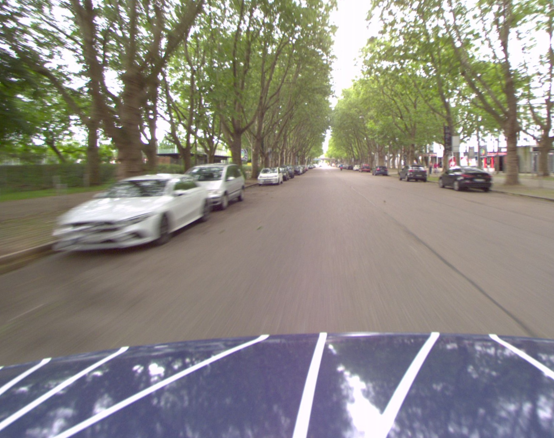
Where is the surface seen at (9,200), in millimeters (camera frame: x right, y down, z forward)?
(-11140, -978, 15952)

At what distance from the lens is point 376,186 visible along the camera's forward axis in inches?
860

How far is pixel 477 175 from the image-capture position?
15878 mm

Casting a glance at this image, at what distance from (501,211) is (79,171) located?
84.7ft

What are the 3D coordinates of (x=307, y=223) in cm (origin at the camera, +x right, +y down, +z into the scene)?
(93, 10, 947)

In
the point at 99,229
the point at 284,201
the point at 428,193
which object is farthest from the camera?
the point at 428,193

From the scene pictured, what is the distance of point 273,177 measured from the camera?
85.5 feet

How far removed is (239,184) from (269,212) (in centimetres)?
288

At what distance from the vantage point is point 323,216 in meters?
10.5

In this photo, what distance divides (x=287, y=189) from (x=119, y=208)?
14912mm

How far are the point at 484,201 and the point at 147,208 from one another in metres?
12.3

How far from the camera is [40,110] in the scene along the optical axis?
29413mm

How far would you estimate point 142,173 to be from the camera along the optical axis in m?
12.9

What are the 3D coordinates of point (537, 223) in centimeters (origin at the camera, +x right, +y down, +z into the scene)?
(706, 16, 814)

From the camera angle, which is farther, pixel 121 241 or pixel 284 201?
pixel 284 201

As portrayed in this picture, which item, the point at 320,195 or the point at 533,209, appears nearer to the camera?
the point at 533,209

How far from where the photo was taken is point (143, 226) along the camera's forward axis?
6.73 m

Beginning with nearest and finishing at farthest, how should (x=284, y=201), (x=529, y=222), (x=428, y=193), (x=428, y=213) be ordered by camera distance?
(x=529, y=222) < (x=428, y=213) < (x=284, y=201) < (x=428, y=193)

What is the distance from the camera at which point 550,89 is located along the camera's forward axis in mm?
22630

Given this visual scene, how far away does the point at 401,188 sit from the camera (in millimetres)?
19528

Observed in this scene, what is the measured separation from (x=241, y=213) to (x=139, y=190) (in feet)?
14.6

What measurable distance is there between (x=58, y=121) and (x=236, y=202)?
2458cm

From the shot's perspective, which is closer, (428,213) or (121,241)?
(121,241)
